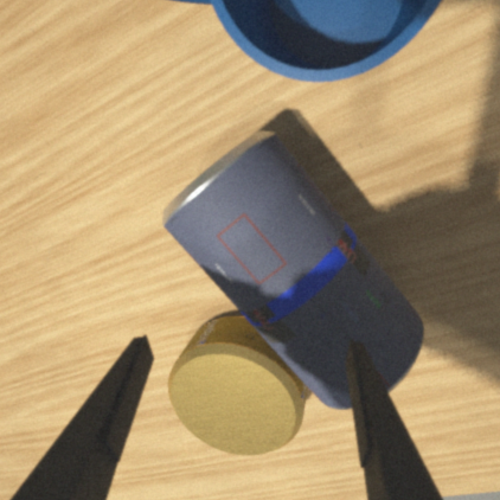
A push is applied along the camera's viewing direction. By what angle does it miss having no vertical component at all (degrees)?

61°

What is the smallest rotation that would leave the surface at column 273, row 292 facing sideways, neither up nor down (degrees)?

89°

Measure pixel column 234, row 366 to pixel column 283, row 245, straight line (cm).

9.8 centimetres

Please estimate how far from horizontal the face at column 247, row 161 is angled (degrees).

46°

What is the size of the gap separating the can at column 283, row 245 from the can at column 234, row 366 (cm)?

1.3 centimetres

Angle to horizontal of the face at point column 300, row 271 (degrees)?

25°

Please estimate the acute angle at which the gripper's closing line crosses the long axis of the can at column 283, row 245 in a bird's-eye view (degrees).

49°

